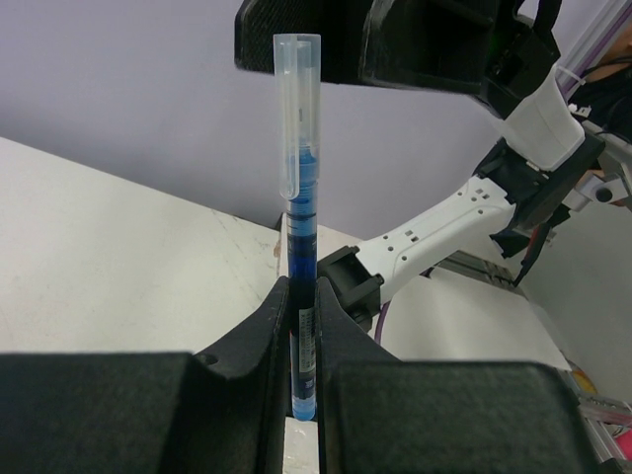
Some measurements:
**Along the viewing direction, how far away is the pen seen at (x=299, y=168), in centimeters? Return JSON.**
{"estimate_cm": 11.1}

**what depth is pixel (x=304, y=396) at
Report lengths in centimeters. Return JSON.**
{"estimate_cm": 15.4}

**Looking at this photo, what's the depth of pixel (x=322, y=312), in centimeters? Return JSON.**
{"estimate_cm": 11.3}

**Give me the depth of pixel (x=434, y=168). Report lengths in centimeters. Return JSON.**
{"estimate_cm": 69.7}

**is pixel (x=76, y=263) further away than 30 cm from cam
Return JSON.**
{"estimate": true}

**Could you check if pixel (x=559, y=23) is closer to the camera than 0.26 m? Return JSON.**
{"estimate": false}

